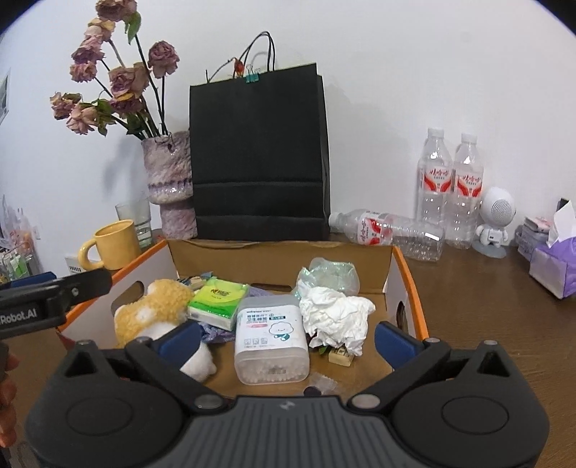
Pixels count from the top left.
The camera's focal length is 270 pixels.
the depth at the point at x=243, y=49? roughly 44.3cm
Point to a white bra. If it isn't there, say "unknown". unknown
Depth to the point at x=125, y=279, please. roughly 29.5cm
